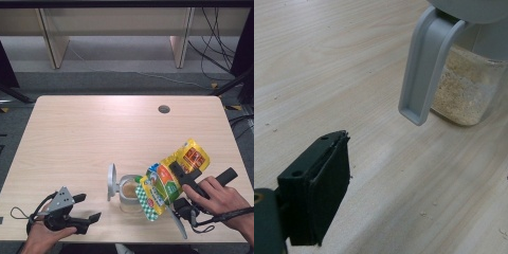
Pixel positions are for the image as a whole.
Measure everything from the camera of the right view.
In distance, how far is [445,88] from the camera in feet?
0.560

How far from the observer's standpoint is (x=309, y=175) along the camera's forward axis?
0.069m

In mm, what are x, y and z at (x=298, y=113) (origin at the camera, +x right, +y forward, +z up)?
(-65, 195, 11)

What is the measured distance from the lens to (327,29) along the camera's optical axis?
0.280 meters

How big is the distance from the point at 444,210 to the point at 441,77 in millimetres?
94

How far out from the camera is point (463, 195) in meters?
0.152

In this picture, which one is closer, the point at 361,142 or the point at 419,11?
the point at 361,142

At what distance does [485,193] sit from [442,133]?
0.057 meters

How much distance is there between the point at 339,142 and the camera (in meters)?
0.090

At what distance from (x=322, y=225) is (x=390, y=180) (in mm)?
89

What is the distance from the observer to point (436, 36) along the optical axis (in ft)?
0.398

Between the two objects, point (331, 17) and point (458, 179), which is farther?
point (331, 17)

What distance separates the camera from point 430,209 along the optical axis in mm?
147

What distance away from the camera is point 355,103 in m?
0.205

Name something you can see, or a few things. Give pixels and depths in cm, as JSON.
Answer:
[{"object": "table", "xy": [267, 79], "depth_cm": 21.9}]

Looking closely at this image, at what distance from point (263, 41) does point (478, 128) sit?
0.234 metres

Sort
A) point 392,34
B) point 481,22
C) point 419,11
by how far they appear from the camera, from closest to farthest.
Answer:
point 481,22 → point 392,34 → point 419,11

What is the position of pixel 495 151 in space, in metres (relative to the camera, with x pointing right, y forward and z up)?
(0.093, 0.175, -0.020)
